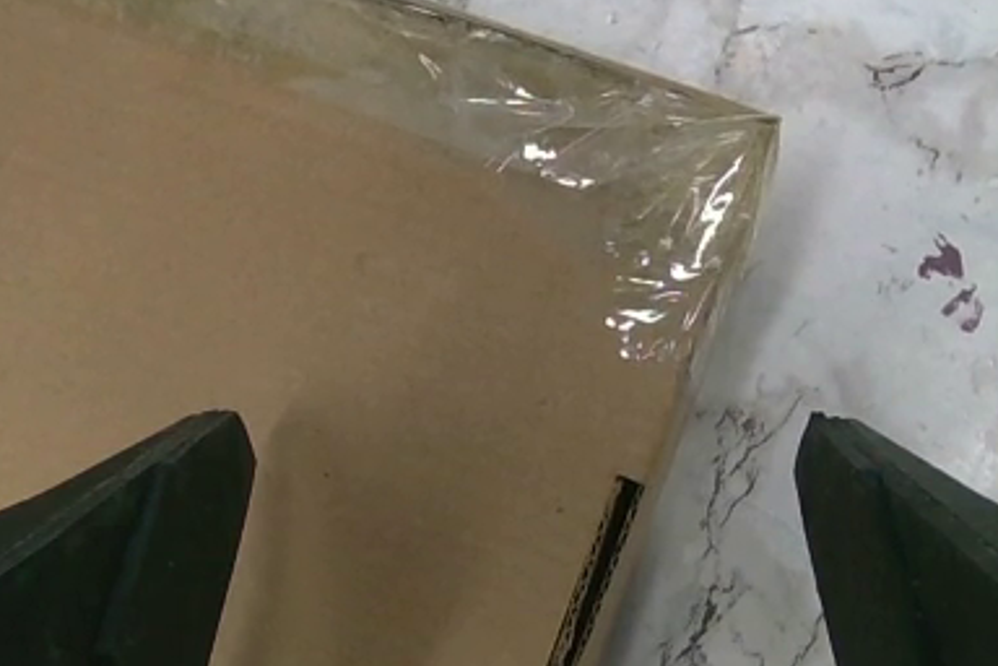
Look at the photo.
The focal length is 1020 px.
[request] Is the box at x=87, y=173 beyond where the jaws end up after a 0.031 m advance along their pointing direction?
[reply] yes
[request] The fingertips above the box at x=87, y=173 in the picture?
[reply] no
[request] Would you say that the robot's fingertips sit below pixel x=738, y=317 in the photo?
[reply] yes
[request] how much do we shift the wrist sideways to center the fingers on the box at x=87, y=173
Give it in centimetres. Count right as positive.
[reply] -8
